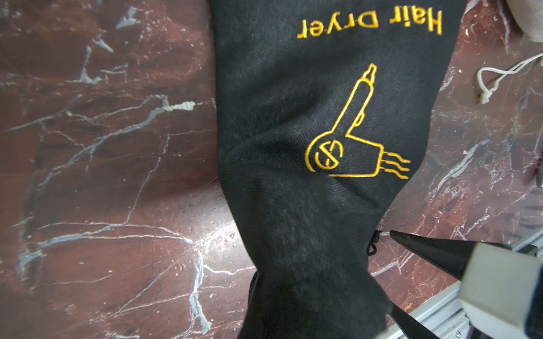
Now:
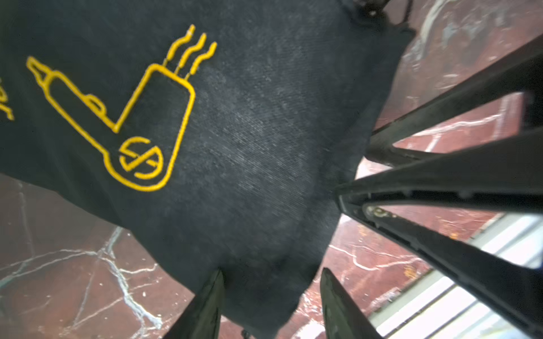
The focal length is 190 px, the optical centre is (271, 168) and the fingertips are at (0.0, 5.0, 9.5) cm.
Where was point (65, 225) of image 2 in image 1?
[181, 206]
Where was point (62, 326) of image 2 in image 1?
[101, 310]
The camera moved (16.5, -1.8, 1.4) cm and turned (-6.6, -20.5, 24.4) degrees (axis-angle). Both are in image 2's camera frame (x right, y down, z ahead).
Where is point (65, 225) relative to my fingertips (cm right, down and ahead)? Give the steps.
Same point in image 1: (181, 206)
Lens distortion: small
Corrected for the turn = (181, 206) rotated by (6.6, 20.5, -24.4) degrees = (271, 199)
Shift in x = 271 − 65 = 206 px
Pixels from centre = 271 − 271 = 0 px
Depth = (focal length × move right − pixels from centre × move ahead) / shift = (190 × 16.5 − 0 × 1.4) / 206 = (3135 − 0) / 206 = 3135 / 206 = 15.2 cm
Right of the camera ≈ -16.5 cm
Down from the camera ≈ 4.3 cm
Offset = (right, down, depth) − fingertips = (-16.5, 4.3, 15.2) − (0.0, 5.0, 9.5) = (-16.5, -0.7, 5.7) cm
Between the fingers? no
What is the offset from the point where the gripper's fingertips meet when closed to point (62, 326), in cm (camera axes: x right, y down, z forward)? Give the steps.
Same point in image 1: (101, 310)
Lens distortion: small
Corrected for the turn = (101, 310) rotated by (6.6, 20.5, -24.4) degrees = (252, 292)
Shift in x = 252 − 62 = 190 px
Pixels from centre = 252 − 271 = -19 px
Depth = (focal length × move right − pixels from centre × move ahead) / shift = (190 × 16.5 − (-19) × 1.4) / 190 = (3135 − (-26.6)) / 190 = 3161.6 / 190 = 16.6 cm
Right of the camera ≈ -18.3 cm
Down from the camera ≈ 12.9 cm
Offset = (right, down, depth) − fingertips = (-18.3, 12.9, 16.6) − (0.0, 5.0, 9.5) = (-18.3, 7.9, 7.1) cm
Between the fingers? no
